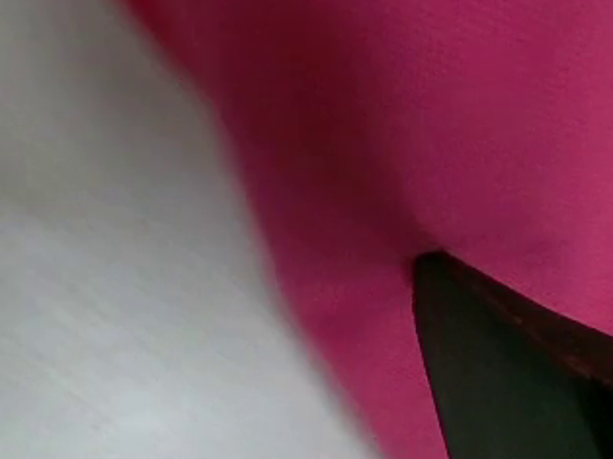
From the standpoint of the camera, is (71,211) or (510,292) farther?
(71,211)

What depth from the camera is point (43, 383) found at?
16.3 cm

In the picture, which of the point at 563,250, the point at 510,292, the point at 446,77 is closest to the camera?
the point at 510,292

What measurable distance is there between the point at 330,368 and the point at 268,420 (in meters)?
0.021

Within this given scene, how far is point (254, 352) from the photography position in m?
0.176

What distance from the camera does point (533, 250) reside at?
6.75 inches

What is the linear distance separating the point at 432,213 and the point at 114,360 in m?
0.075

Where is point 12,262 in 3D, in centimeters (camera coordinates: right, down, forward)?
(-5.9, 0.7, 14.8)

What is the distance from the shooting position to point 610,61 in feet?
0.516

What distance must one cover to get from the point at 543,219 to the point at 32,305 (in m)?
0.108

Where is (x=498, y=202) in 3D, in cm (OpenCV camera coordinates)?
(3.9, -0.6, 16.2)

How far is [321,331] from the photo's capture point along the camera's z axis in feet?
0.567

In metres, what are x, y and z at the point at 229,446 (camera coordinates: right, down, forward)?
(-0.019, 0.052, 0.186)

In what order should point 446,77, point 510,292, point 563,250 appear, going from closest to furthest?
point 510,292
point 446,77
point 563,250

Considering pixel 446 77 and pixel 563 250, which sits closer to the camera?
pixel 446 77

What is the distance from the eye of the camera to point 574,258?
176mm

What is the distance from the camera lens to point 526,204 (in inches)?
6.45

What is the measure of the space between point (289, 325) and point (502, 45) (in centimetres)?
7.4

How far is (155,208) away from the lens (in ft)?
0.498

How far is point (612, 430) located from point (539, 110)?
0.289 ft

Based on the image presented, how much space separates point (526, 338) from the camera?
0.101m

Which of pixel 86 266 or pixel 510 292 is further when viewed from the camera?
pixel 86 266

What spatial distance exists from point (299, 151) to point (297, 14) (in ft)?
0.089
